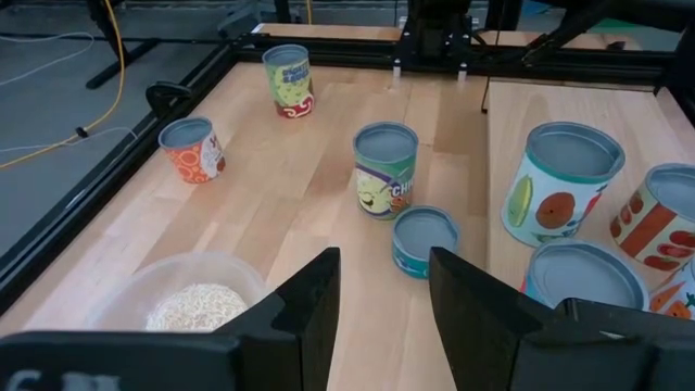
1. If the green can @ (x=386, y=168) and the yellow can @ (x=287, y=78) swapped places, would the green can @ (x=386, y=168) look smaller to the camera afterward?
Yes.
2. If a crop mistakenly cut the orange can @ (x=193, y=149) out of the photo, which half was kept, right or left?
Right.
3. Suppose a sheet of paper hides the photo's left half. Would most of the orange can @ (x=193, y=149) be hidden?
Yes.
